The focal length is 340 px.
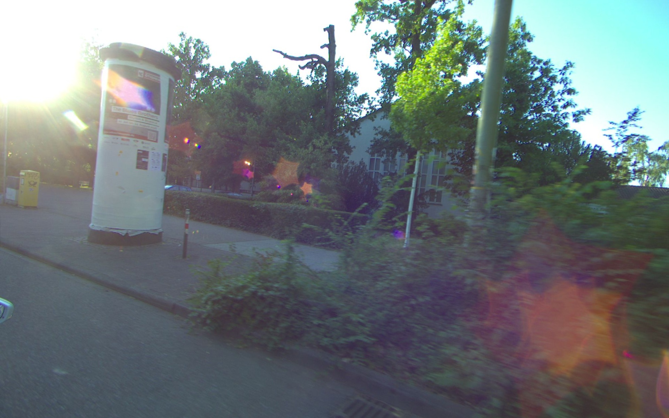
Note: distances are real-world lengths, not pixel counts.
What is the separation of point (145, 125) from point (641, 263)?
8.57 m

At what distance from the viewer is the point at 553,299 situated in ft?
8.55

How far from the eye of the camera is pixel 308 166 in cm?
1750

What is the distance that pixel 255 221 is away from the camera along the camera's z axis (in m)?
12.5

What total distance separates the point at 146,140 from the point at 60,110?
23.1 meters

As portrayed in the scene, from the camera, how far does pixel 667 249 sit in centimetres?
284

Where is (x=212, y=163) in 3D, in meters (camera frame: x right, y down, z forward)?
(-14.19, -6.07, 39.56)

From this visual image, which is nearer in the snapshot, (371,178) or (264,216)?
(264,216)

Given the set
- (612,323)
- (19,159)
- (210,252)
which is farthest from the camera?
(19,159)

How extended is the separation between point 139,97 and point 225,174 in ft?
102

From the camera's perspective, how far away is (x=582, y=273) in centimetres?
270

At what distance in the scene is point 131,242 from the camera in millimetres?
7582

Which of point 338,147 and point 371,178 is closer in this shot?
point 338,147

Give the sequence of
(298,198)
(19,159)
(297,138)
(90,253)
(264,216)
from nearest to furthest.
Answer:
(90,253), (264,216), (298,198), (297,138), (19,159)

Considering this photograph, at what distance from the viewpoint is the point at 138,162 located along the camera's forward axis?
754cm

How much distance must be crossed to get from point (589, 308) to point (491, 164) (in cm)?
245

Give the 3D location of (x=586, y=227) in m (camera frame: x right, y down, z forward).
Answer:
(2.52, 0.09, 3.46)

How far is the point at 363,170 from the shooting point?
77.4ft

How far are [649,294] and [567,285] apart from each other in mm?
820

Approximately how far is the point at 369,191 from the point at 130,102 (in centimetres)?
1649

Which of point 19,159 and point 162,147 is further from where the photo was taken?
point 19,159

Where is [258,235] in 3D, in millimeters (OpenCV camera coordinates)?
(-2641, 572, 11620)

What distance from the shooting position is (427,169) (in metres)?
25.3
